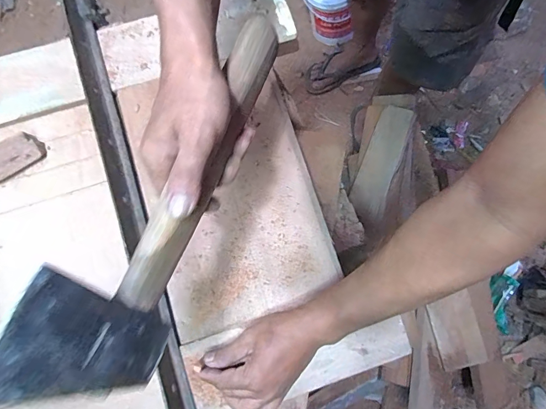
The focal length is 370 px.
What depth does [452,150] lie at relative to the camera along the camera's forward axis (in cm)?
119.7

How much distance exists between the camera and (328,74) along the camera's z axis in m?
1.290

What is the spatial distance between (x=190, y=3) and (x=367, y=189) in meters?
0.611

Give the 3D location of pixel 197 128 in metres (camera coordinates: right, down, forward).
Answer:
(-0.053, -0.056, 0.280)

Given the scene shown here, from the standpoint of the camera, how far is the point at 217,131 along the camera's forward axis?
0.947ft

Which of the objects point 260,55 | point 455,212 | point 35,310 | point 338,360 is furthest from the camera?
point 338,360

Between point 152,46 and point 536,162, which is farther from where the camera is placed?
point 152,46

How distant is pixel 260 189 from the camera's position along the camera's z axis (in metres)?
0.504

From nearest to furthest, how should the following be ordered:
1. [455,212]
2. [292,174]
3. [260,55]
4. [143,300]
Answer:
1. [143,300]
2. [455,212]
3. [260,55]
4. [292,174]

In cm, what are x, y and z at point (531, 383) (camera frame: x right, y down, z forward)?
(78.7, 54.8, 106.2)

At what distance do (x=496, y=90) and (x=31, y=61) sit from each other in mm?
1284

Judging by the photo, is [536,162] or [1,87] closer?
[536,162]

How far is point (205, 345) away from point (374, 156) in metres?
0.543

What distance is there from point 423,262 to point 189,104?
236 millimetres

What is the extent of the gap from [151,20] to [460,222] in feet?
1.683

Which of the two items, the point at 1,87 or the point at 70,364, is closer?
the point at 70,364

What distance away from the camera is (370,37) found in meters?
1.237

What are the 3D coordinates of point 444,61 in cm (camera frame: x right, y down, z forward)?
(32.8, -27.4, 67.5)

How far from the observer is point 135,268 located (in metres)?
0.282

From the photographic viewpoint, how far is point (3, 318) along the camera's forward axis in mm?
513

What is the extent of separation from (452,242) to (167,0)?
30.0 centimetres

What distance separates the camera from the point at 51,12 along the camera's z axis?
1.547 metres

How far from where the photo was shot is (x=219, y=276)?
0.490 m
